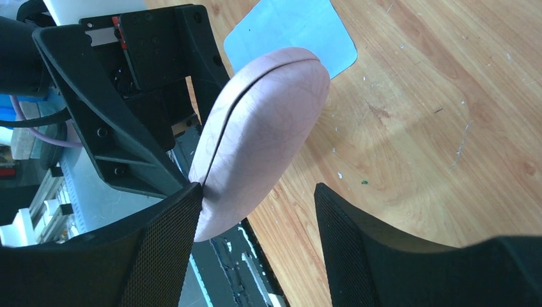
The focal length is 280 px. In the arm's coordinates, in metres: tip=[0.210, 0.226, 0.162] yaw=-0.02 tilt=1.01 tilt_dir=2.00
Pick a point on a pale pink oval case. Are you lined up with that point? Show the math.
Pale pink oval case: pixel (266, 111)
Going straight down, the gripper lands at: (257, 188)
Offset right in the picture ~ 0.024 m
Offset up in the picture ~ 0.035 m
Picture right, in the arm's axes = (cos(yaw), sin(yaw)) = (cos(-0.02), sin(-0.02)) = (1.000, -0.020)
Picture up, in the arm's axes = (-sin(yaw), cos(yaw)) = (0.020, 1.000)
Move = offset right * picture right + offset up * picture up = 0.024 * (1.000, -0.020) + 0.035 * (0.020, 1.000) = (0.025, 0.035) m
Goal = tip + move = (0.210, 0.226) + (0.025, 0.035) = (0.235, 0.261) m
Distance to move = sqrt(0.025**2 + 0.035**2) = 0.043 m
Lined up (within 0.02 m)? 0.043 >= 0.02, so no
